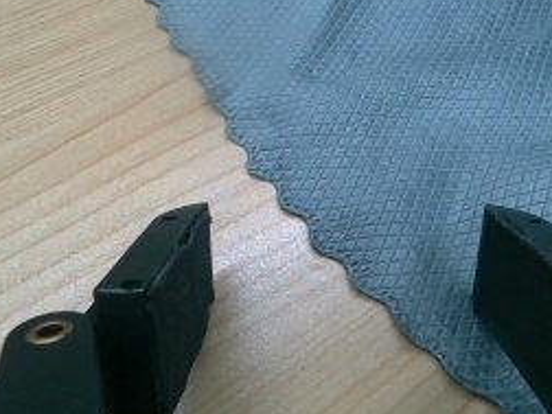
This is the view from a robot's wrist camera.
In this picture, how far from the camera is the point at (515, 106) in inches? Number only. 5.2
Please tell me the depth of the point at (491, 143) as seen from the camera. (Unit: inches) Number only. 5.0
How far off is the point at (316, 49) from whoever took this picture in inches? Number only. 5.9
